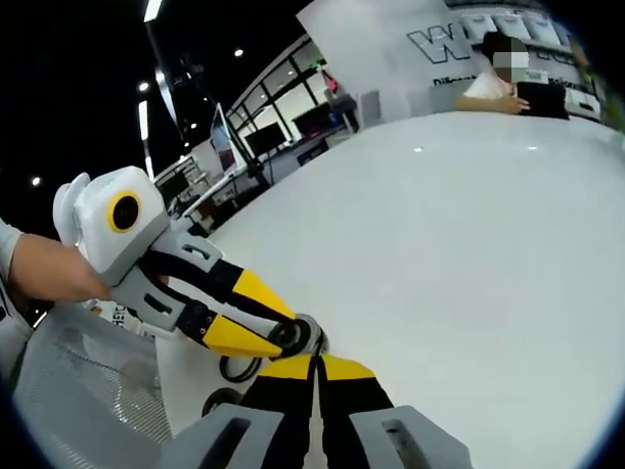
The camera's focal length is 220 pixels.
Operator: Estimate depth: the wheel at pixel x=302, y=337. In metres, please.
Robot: approx. 0.125 metres
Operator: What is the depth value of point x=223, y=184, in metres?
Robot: approx. 0.610 metres
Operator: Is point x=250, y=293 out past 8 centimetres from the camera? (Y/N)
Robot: Y
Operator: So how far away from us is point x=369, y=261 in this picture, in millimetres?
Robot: approx. 187 millimetres
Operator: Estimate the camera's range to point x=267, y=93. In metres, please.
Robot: approx. 2.910 metres
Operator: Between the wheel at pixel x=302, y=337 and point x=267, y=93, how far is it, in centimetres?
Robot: approx. 371.8 centimetres
